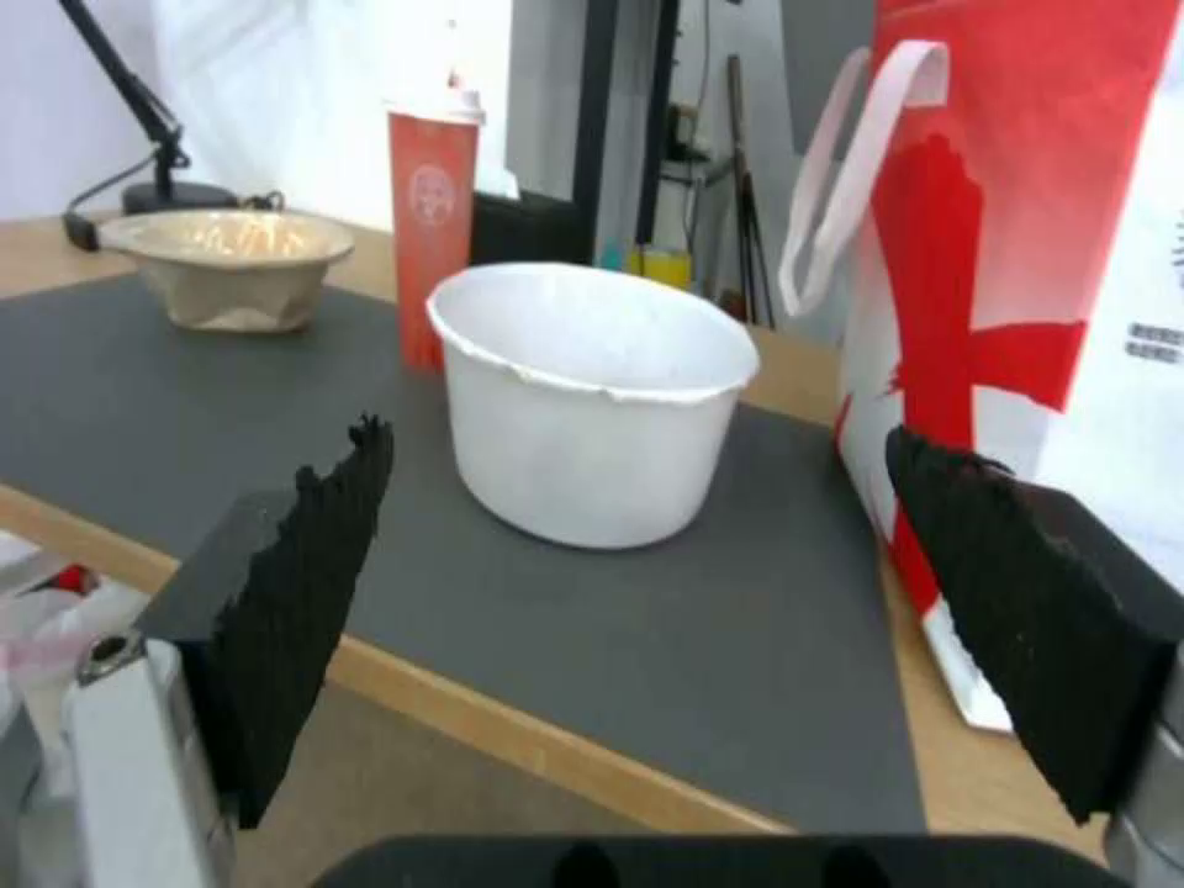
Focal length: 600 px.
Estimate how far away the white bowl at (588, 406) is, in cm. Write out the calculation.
Physical size ~ 18.1 cm
Opposite edges: (445, 357), (719, 451)
Size in the image = sqrt((719 - 445)**2 + (451 - 357)**2) = 290 px
Distance = focal length * physical size / size in the image = 600 * 18.1 / 290 = 37.4 cm
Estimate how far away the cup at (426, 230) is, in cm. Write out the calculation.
Physical size ~ 6.7 cm
Opposite edges: (394, 230), (470, 230)
Size in the image = 470 - 394 = 76 px
Distance = focal length * physical size / size in the image = 600 * 6.7 / 76 = 52.9 cm
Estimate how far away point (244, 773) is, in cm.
7.4
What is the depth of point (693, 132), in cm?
216.7
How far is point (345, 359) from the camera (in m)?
0.561
